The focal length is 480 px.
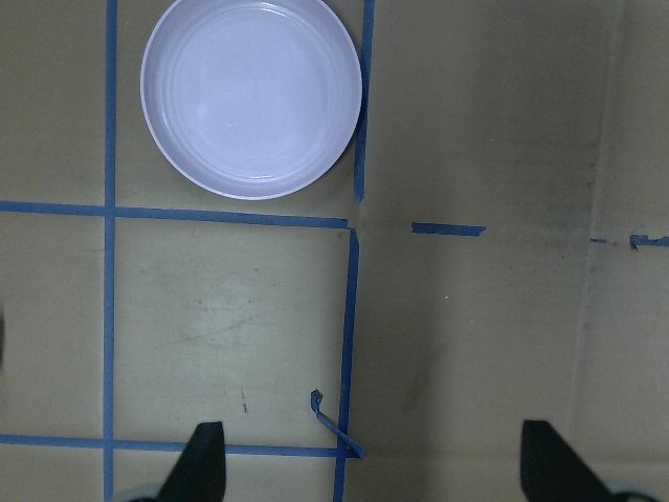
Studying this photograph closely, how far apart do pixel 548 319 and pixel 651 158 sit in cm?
19.0

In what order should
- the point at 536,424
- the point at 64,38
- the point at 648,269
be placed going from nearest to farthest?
1. the point at 536,424
2. the point at 64,38
3. the point at 648,269

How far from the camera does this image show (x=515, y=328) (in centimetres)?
49.8

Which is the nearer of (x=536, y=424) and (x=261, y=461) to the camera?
(x=536, y=424)

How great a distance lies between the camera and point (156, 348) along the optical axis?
49.3cm

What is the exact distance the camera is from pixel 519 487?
518 mm

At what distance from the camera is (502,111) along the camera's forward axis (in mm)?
471

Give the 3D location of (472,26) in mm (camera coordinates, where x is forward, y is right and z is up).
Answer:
(461, 132, 215)

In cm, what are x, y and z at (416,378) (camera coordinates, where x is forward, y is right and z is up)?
(50.1, 8.5, -13.2)

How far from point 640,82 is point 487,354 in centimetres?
31.0

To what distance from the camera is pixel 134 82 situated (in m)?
0.462

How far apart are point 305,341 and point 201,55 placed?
29.4 centimetres

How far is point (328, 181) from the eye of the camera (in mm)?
475

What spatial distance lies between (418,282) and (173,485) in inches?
15.63

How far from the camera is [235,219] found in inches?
18.84

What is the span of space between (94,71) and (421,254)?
1.182 feet

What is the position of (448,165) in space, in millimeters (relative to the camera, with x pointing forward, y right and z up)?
(476, 113, 85)

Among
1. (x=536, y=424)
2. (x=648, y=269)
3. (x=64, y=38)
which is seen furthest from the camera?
(x=648, y=269)

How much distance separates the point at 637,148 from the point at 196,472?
0.517 m

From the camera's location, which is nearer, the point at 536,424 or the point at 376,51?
the point at 536,424

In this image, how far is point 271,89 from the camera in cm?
46.1

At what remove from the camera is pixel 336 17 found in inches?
17.26
